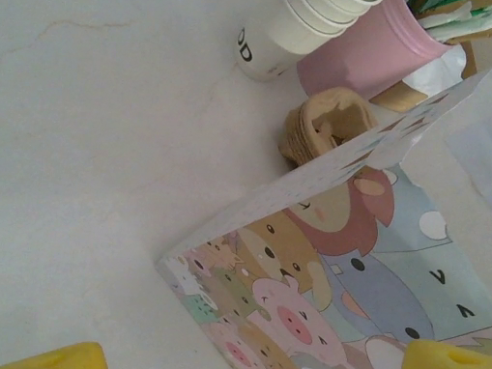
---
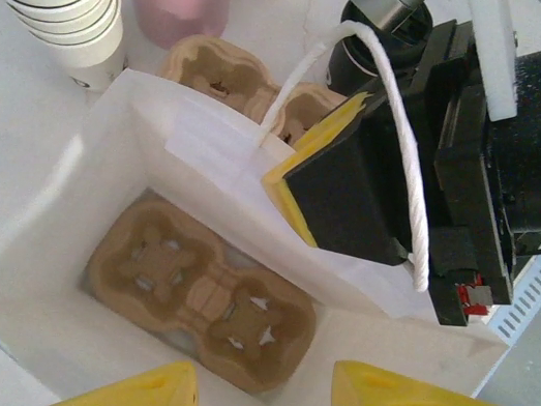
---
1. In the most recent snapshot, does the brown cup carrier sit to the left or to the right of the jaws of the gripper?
left
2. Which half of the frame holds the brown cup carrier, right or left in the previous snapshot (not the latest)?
right
